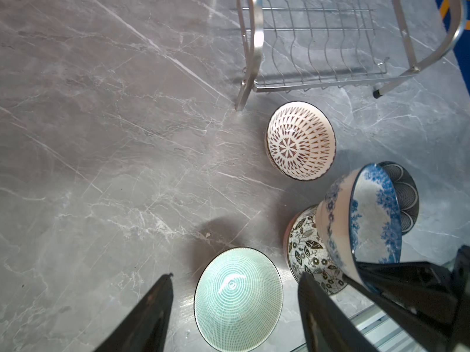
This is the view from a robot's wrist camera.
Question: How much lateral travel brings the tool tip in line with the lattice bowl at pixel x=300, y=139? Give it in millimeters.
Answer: Roughly 109 mm right.

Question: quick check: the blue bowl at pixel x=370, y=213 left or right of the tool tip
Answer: I'm going with right.

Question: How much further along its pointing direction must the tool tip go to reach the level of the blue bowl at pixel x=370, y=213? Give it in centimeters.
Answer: 13.0 cm from the fingertips.

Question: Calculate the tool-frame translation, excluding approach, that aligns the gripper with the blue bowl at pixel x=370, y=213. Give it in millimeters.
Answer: It's 162 mm right and 61 mm down.

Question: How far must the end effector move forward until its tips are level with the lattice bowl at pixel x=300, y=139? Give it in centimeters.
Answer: Around 26.5 cm forward.

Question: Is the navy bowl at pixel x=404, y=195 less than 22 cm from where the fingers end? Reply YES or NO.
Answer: NO.

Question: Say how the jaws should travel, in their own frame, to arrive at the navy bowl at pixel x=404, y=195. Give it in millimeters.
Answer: The gripper should go 288 mm right, 97 mm down and 223 mm forward.

